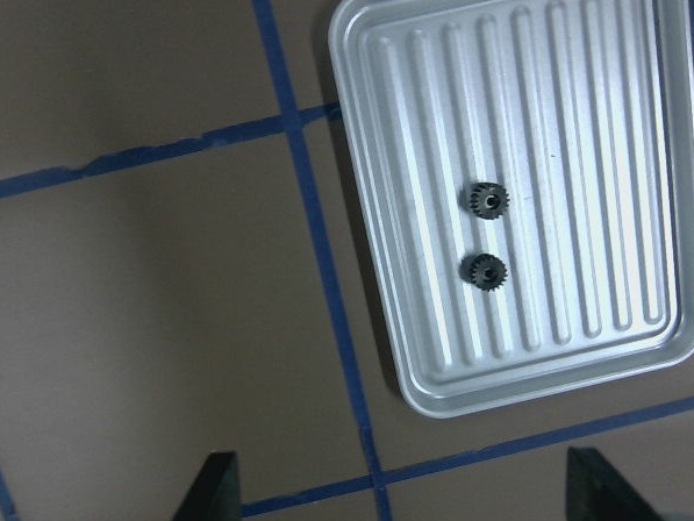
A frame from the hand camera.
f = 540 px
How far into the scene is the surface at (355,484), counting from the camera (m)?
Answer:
0.366 meters
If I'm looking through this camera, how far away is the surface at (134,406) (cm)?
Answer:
34.8 centimeters
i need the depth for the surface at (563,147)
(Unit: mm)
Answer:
322 millimeters
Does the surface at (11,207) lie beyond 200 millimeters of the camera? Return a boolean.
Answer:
true
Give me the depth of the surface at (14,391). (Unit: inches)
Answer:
13.5 inches
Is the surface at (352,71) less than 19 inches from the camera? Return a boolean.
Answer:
true
